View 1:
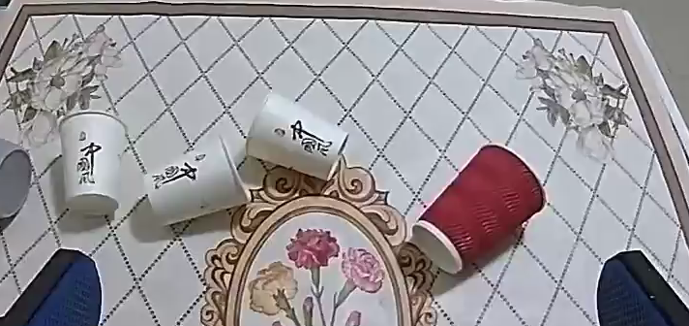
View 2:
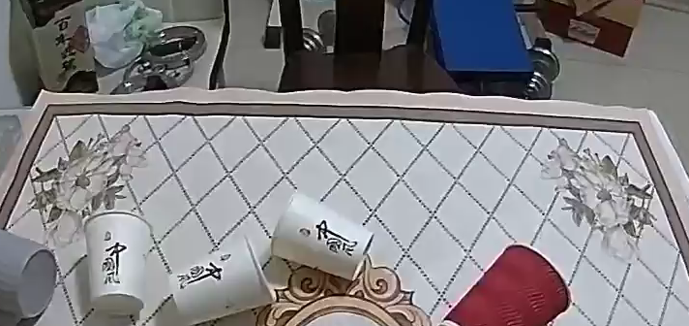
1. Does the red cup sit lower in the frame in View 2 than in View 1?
yes
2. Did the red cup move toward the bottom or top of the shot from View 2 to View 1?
top
